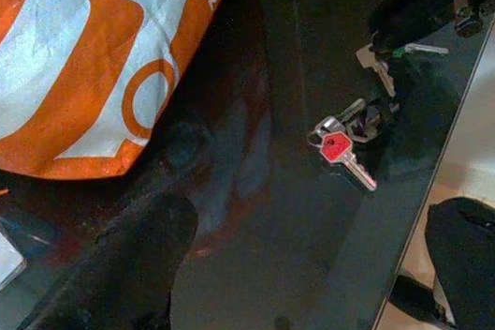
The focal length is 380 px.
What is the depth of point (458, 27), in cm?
22.4
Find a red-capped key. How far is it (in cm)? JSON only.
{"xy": [336, 147], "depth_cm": 27.7}
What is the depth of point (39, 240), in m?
0.282
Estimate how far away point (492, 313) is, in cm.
7.5
